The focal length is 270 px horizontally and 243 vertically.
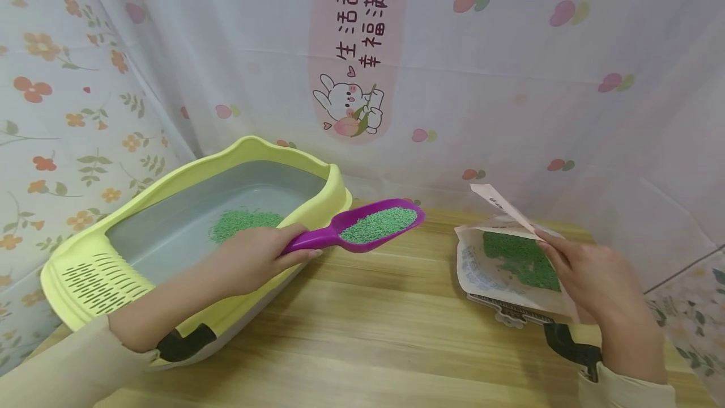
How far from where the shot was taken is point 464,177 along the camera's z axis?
61.7 cm

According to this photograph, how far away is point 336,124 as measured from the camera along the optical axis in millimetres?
567

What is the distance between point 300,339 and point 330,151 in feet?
1.397

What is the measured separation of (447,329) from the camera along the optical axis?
1.473ft

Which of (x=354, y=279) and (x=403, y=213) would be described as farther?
(x=354, y=279)

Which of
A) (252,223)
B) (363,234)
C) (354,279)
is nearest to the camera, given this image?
(363,234)

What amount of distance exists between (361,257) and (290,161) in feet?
0.953

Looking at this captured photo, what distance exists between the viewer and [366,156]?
24.20 inches

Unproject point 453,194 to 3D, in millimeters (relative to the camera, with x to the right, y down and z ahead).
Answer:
(235, -29, 661)

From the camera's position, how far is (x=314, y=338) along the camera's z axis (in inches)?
16.81

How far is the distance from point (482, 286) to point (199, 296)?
45.9cm

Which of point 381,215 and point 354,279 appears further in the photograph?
point 354,279

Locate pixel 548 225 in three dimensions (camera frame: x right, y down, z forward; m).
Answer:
(0.447, 0.053, 0.626)

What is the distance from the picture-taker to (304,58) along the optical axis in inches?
19.37

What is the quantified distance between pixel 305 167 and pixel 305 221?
22.0 cm

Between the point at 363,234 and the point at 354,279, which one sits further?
the point at 354,279

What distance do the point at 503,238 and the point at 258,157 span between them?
23.07 inches

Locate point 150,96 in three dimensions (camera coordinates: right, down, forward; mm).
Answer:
(-417, -241, 533)

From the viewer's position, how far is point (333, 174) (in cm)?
50.6

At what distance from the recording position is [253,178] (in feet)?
2.047

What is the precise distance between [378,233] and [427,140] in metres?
0.286

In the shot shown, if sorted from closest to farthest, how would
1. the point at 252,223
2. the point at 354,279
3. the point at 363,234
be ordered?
the point at 363,234 < the point at 354,279 < the point at 252,223

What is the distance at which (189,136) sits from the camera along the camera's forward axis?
0.646m
